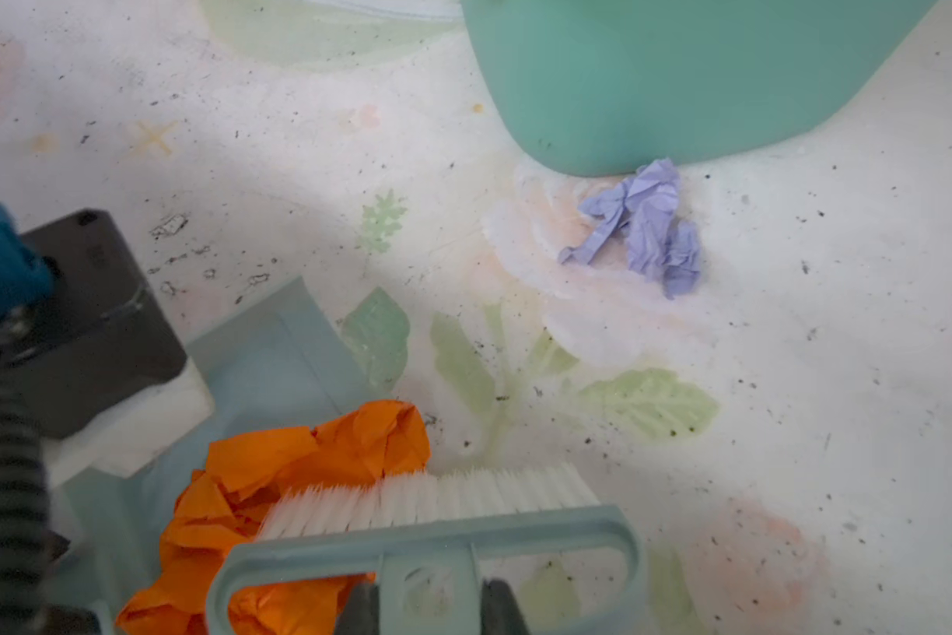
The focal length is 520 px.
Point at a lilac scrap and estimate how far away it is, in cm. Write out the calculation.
Pixel: (635, 211)
Edges: (583, 200), (696, 237)
Size in pixels = √((696 − 583)² + (237 − 200)²) = 119 px
Real size ≈ 5.1 cm
Distance = focal length × real size ÷ size in pixels = 520 × 5.1 ÷ 119 = 22.3 cm
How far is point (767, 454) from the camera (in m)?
0.199
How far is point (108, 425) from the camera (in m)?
0.107
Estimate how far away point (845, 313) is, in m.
0.221
